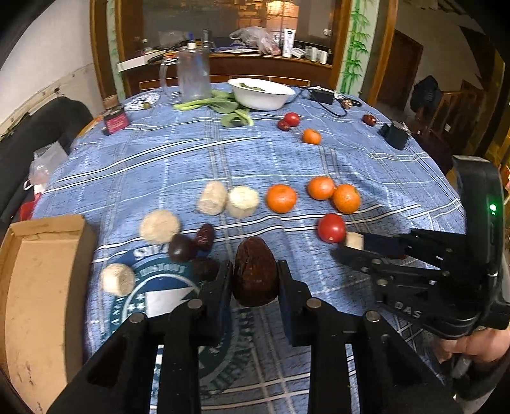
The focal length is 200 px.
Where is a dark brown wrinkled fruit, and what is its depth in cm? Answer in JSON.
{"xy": [255, 286], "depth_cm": 10.0}
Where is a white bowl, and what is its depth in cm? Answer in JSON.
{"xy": [271, 99], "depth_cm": 35.7}
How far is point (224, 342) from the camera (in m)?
0.130
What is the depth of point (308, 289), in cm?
8.8
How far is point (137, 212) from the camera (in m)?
0.202
